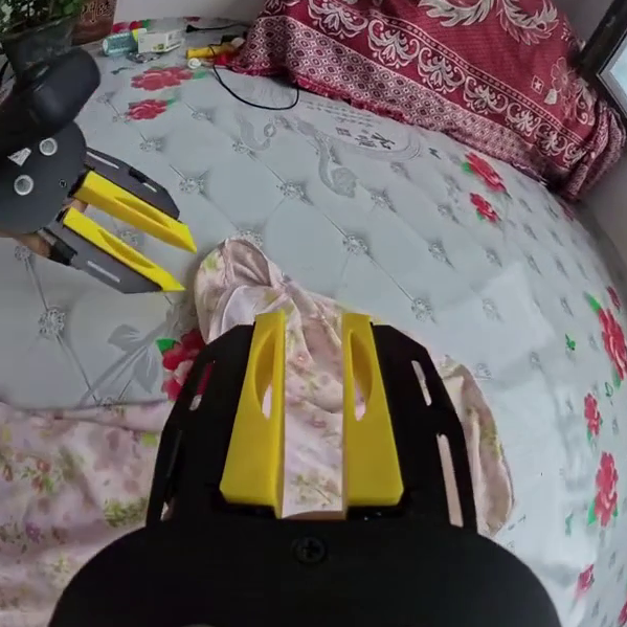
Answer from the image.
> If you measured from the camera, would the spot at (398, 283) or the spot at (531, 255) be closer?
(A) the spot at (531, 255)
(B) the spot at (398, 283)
B
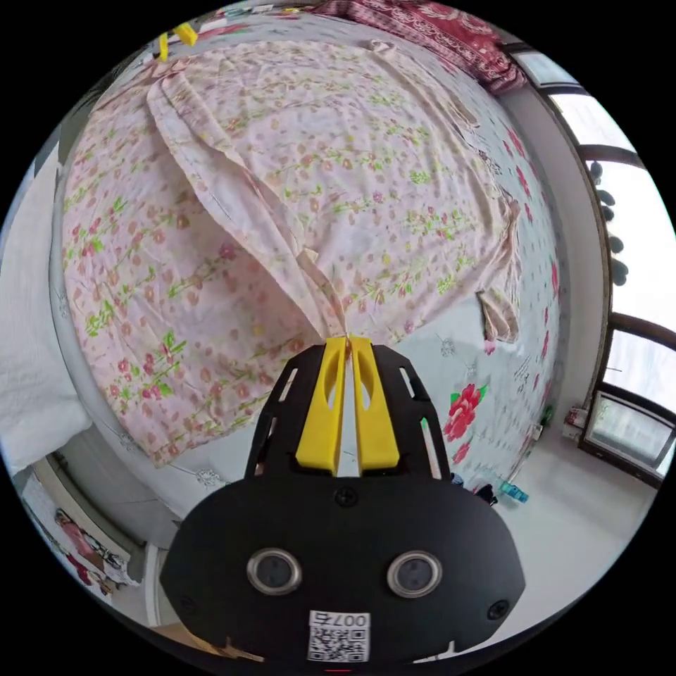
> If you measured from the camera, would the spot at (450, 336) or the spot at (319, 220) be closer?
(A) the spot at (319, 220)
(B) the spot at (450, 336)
A
